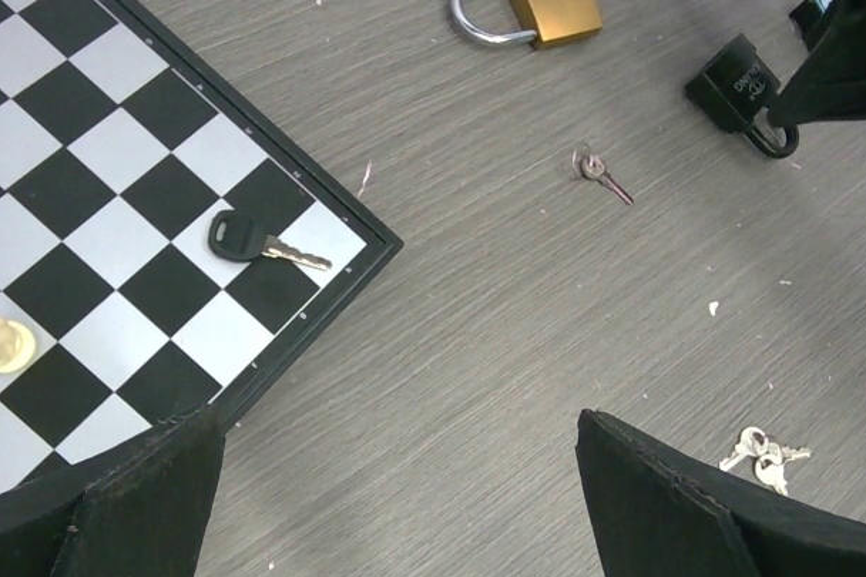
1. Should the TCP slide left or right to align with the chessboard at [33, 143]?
left
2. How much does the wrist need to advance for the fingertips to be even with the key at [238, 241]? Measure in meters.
0.160 meters
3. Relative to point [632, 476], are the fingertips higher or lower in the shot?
higher
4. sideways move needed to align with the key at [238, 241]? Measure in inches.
3.3 inches left
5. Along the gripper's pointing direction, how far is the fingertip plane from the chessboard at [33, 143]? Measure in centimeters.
19.2 centimeters
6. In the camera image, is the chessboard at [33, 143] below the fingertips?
no
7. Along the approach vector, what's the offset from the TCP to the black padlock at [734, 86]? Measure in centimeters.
32.2 centimeters
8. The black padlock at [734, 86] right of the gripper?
yes
